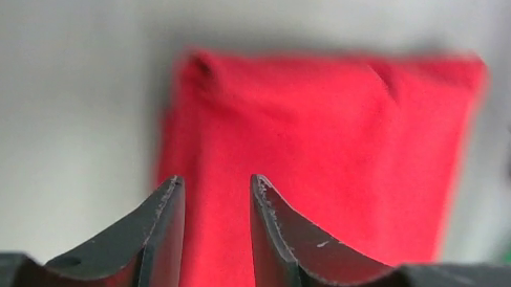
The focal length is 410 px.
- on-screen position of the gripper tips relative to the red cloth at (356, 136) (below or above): below
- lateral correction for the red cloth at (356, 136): right
